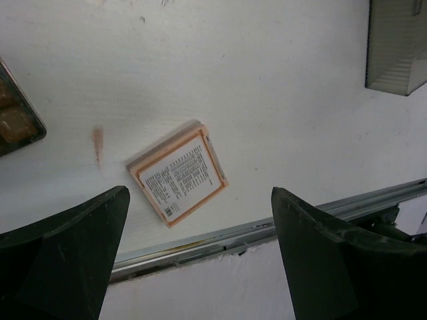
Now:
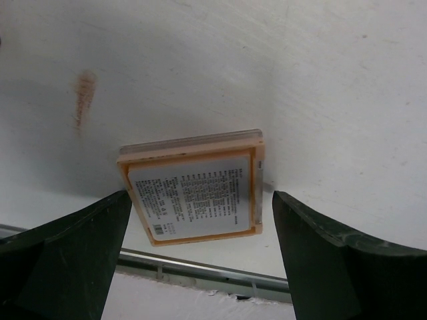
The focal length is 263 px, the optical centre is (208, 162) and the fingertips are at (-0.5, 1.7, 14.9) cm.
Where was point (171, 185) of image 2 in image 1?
[166, 174]
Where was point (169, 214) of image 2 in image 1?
[171, 196]
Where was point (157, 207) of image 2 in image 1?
[162, 193]
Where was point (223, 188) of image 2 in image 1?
[195, 162]
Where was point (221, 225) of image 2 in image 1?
[204, 189]
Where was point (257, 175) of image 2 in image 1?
[209, 146]
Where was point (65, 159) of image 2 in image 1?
[94, 189]
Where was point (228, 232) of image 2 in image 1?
[210, 193]
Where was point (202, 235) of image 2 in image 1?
[196, 203]
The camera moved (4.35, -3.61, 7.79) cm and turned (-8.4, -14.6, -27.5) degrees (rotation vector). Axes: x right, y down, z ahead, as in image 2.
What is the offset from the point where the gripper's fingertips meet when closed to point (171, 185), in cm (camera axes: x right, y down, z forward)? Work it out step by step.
In image 1: (166, 174)
Lens distortion: small
Corrected for the turn = (166, 174) rotated by (8.4, 14.6, 27.5) degrees = (239, 132)
Shift in x = 239 − 171 = 68 px
Pixels from centre = 239 − 208 = 31 px
Depth = (focal length × move right − pixels from centre × move ahead) ÷ shift = (263 × 4.35 − 31 × 7.79) ÷ 68 = (1144.05 − 241.49) ÷ 68 = 902.56 ÷ 68 = 13.3 cm
Right of the camera = (x − centre x) × depth ÷ focal length = (171 − 208) × 13.3 ÷ 263 = -1.9 cm
Down from the camera = (y − centre y) × depth ÷ focal length = (185 − 162) × 13.3 ÷ 263 = 1.2 cm
From the fingertips = (right, down, depth) − fingertips = (-1.9, 1.2, 13.3) − (-0.5, 1.7, 14.9) = (-1.4, -0.5, -1.6) cm
If I closed now, would that point be between the fingertips? maybe
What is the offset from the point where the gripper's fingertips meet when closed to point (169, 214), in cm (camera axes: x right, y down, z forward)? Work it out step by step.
In image 1: (171, 196)
Lens distortion: small
Corrected for the turn = (171, 196) rotated by (8.4, 14.6, 27.5) degrees = (234, 154)
Shift in x = 234 − 169 = 65 px
Pixels from centre = 234 − 208 = 26 px
Depth = (focal length × move right − pixels from centre × move ahead) ÷ shift = (263 × 4.35 − 26 × 7.79) ÷ 65 = (1144.05 − 202.54) ÷ 65 = 941.51 ÷ 65 = 14.5 cm
Right of the camera = (x − centre x) × depth ÷ focal length = (169 − 208) × 14.5 ÷ 263 = -2.2 cm
Down from the camera = (y − centre y) × depth ÷ focal length = (214 − 162) × 14.5 ÷ 263 = 2.9 cm
From the fingertips = (right, down, depth) − fingertips = (-2.2, 2.9, 14.5) − (-0.5, 1.7, 14.9) = (-1.7, 1.2, -0.4) cm
If I closed now, would that point be between the fingertips? yes
